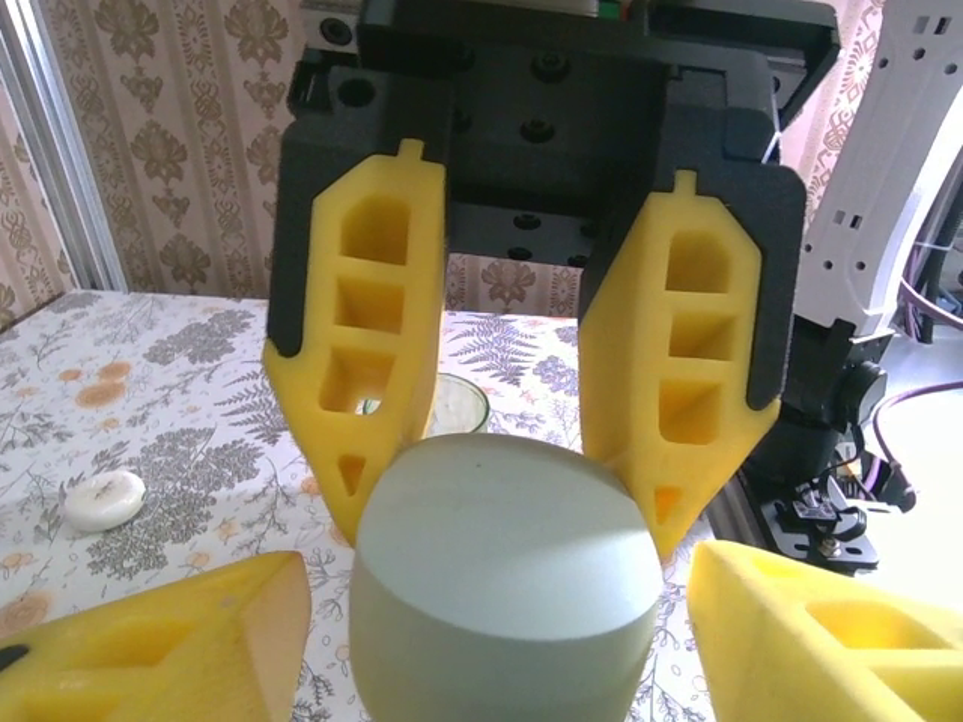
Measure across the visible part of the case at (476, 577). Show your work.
Actual size ≈ 3.7 cm
Edge pixels: (352, 577), (661, 577)
Size in pixels = 661 − 352 = 309 px
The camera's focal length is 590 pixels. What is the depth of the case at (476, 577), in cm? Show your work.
Distance = focal length × actual size ÷ size in pixels = 590 × 3.7 ÷ 309 = 7.1 cm
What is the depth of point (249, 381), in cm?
56.4
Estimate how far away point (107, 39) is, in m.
0.630
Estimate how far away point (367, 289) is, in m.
0.091
